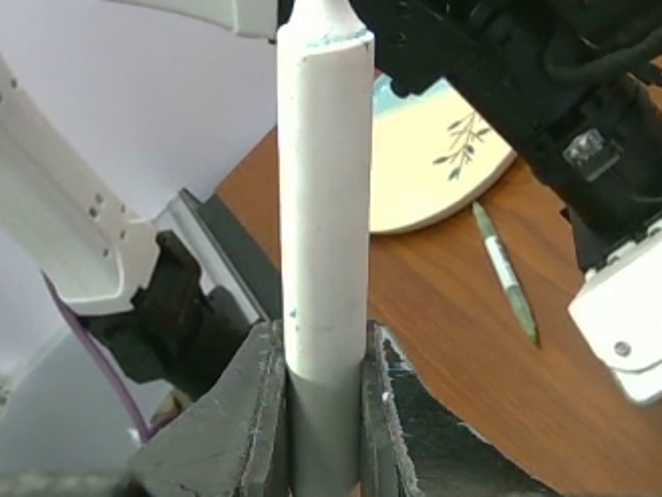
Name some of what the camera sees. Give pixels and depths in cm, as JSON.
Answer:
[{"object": "white pen", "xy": [322, 214], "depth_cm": 10.9}]

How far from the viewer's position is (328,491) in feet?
0.419

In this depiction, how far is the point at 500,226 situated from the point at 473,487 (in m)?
0.487

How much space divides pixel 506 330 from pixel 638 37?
0.815 ft

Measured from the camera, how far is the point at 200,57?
798 millimetres

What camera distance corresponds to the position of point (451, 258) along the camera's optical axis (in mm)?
562

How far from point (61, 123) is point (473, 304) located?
0.465m

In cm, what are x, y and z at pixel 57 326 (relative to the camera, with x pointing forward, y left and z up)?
(86.3, 29.8, -8.5)

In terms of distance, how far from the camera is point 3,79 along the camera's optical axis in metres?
0.418

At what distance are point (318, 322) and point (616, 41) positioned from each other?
21.9 cm

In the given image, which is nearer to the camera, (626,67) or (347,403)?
(347,403)

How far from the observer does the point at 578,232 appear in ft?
1.195

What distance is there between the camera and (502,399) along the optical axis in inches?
18.55

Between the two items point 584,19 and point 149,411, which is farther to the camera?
point 149,411

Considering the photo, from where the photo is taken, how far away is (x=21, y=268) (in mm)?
819

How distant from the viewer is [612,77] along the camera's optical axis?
0.298 meters

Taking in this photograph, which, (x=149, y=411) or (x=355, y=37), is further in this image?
(x=149, y=411)

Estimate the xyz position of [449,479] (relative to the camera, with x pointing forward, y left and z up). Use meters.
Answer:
(0.080, -0.012, -0.023)
